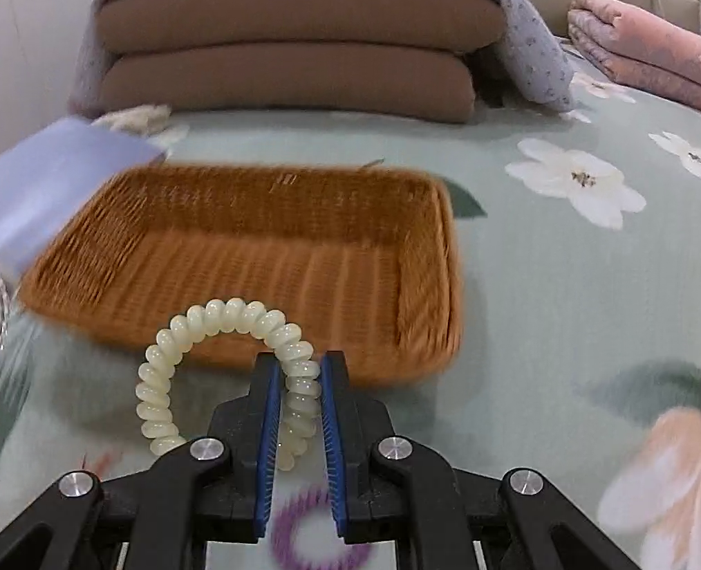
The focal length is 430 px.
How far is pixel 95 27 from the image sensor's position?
517 millimetres

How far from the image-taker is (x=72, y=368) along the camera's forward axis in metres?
0.263

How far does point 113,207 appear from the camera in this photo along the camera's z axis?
0.328 m

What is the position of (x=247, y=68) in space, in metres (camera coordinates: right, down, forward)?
(-0.145, -0.316, 0.555)

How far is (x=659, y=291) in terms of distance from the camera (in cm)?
33.2

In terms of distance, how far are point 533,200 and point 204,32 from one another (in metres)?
0.511

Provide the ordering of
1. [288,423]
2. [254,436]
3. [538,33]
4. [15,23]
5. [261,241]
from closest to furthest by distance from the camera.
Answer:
1. [254,436]
2. [288,423]
3. [261,241]
4. [538,33]
5. [15,23]

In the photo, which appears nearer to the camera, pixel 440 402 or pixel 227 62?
pixel 440 402

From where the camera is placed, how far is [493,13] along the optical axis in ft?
1.629

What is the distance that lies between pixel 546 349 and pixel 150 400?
0.882ft

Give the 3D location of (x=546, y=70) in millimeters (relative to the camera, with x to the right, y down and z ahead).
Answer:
(318, -325, 557)

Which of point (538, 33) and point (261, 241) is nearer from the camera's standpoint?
point (261, 241)

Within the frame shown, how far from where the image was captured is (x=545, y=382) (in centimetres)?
26.9

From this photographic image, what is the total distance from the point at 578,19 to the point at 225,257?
4.730ft

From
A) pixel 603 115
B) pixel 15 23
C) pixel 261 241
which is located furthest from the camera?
pixel 15 23

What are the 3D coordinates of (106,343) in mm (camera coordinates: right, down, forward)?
(-181, 47, 281)

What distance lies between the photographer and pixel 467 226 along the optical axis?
1.303ft

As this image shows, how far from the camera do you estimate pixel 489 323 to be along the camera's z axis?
1.014ft

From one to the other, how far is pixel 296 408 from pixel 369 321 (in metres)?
0.173

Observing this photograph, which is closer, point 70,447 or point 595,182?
point 70,447

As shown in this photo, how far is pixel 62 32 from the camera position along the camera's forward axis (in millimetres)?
1036

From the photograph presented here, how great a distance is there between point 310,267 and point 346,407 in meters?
0.239

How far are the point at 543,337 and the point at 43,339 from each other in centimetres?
39.0
